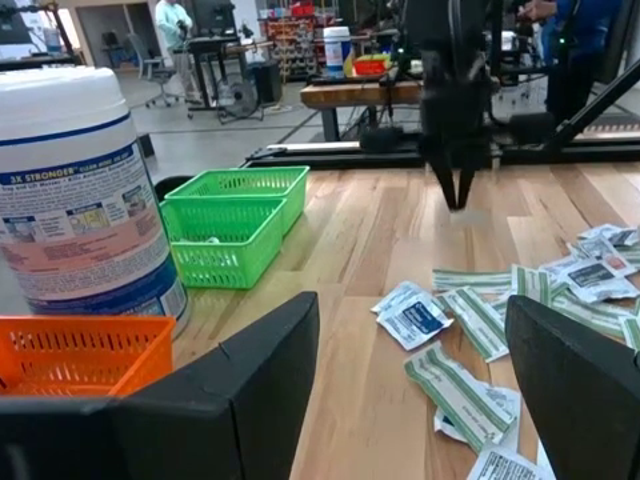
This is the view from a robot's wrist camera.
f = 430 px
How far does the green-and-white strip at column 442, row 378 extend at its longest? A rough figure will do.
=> approx. 9 cm
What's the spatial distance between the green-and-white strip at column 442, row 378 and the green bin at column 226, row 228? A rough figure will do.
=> approx. 34 cm
